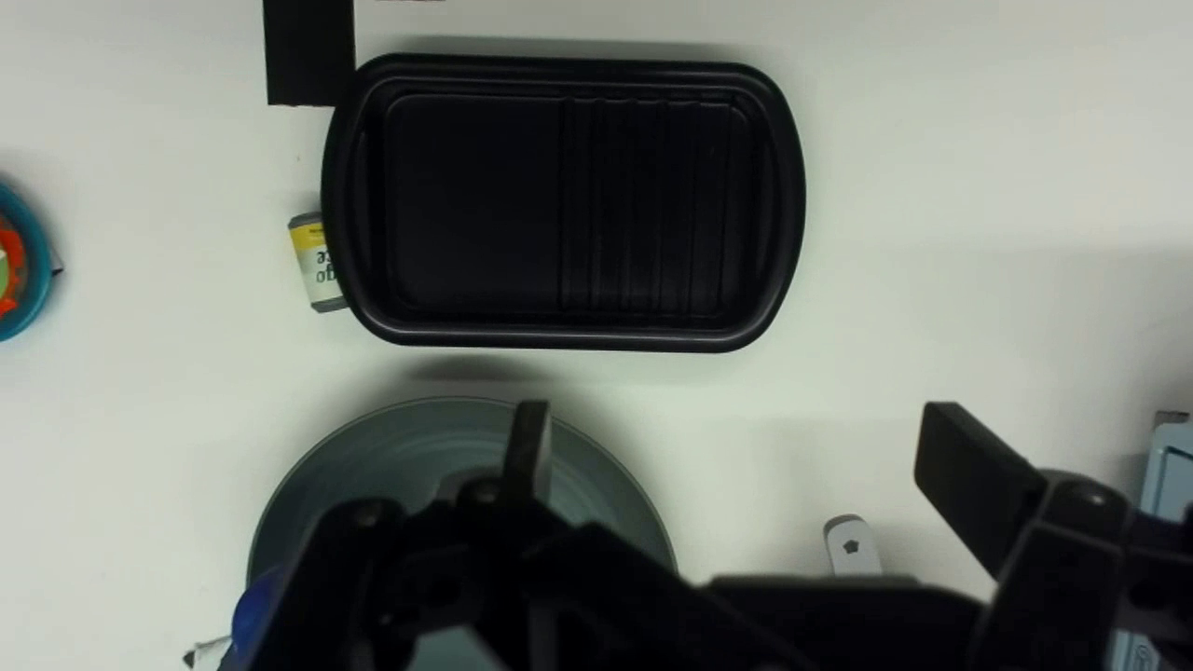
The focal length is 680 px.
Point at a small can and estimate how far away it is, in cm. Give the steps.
Position in the image: (324, 294)
Endpoints: (302, 214), (330, 310)
Apparent size = sqrt((330 - 302)^2 + (310 - 214)^2) = 100 px
Physical size: about 5.4 cm
Depth = focal length * physical size / apparent size = 680 * 5.4 / 100 = 36.7 cm
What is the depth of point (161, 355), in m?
0.406
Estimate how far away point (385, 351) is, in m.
0.406
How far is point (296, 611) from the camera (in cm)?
8.8
